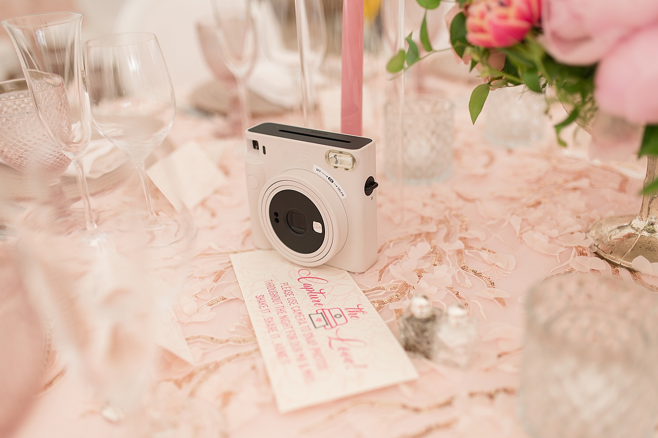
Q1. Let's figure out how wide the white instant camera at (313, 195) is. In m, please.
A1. 0.134 meters

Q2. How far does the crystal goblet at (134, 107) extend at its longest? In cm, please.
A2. 20.3 centimeters

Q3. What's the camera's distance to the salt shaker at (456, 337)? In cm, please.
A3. 48.2 centimeters

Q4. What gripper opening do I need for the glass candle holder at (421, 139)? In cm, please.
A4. 7.7 centimeters

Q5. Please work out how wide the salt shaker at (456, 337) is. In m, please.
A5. 0.030 meters

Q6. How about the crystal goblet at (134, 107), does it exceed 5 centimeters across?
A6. yes

